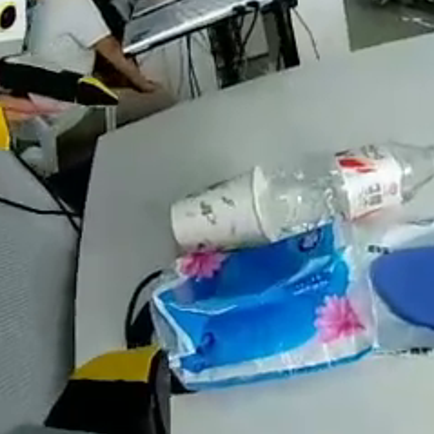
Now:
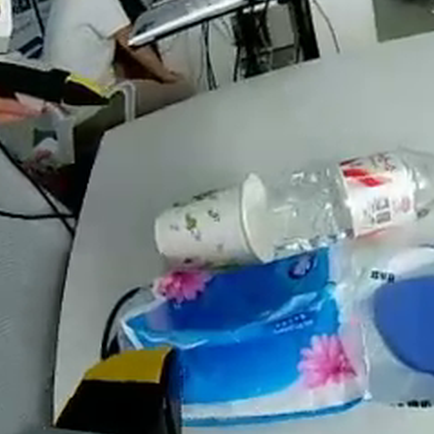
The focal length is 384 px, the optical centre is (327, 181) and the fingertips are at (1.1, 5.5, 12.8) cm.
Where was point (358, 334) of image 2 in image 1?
[365, 291]
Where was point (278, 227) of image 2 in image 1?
[283, 212]
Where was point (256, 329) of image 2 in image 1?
[279, 291]
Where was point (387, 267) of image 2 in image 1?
[381, 242]
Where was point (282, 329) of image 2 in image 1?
[300, 290]
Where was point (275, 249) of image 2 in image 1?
[281, 231]
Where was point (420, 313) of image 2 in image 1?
[413, 278]
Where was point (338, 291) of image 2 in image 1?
[347, 254]
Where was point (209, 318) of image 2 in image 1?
[230, 290]
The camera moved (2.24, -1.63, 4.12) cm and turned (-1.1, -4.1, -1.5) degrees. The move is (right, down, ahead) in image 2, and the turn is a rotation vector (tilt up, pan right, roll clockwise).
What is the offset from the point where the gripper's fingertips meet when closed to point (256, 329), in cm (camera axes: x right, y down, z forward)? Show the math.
Same point in image 1: (279, 291)
Lens distortion: too large to triangulate
Depth by eye ≈ 19.3 cm
Right of the camera ≈ -3.8 cm
Down from the camera ≈ 8.0 cm
From the fingertips = (right, down, depth) − fingertips = (-3.8, 8.0, 19.3) − (1.1, 5.5, 12.8) = (-4.9, 2.5, 6.5) cm
Between the fingers? no
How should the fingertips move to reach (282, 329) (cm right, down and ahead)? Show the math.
Same point in image 1: (300, 290)
Lens distortion: too large to triangulate
Depth by eye ≈ 19.3 cm
Right of the camera ≈ -2.4 cm
Down from the camera ≈ 7.9 cm
From the fingertips = (right, down, depth) − fingertips = (-2.4, 7.9, 19.3) − (1.1, 5.5, 12.8) = (-3.5, 2.4, 6.5) cm
Between the fingers? no
